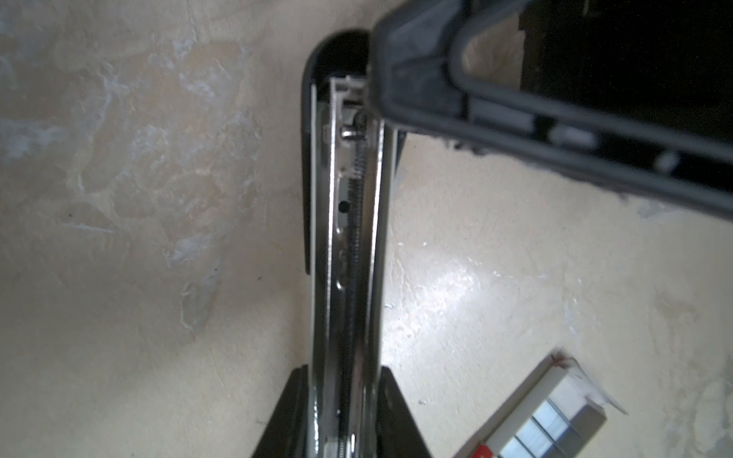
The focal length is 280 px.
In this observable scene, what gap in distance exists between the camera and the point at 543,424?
6.14 inches

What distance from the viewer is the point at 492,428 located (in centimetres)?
15.9

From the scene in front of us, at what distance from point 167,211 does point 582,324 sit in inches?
8.52

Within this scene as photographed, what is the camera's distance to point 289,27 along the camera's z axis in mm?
113

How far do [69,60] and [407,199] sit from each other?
0.485 ft

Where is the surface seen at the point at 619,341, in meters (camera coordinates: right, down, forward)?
(0.142, 0.059, 0.172)

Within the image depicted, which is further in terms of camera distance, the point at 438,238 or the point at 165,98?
the point at 438,238

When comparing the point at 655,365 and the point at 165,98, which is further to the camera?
the point at 655,365

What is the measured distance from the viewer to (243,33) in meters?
0.109

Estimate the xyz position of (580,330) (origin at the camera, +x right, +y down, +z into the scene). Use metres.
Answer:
(0.117, 0.052, 0.165)

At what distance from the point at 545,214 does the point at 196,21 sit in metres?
0.182

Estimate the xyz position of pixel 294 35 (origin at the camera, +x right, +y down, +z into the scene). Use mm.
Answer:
(-31, -77, 114)

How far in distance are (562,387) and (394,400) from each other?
13.9 cm

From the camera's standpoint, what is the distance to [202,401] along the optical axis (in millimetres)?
120

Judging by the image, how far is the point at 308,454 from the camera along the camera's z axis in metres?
0.060

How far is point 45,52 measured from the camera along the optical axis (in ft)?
0.305

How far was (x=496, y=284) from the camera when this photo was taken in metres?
0.149

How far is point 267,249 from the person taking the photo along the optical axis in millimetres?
120

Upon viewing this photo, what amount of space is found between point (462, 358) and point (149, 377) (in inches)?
5.89

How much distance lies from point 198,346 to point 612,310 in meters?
0.217

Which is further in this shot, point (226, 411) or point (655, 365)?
point (655, 365)
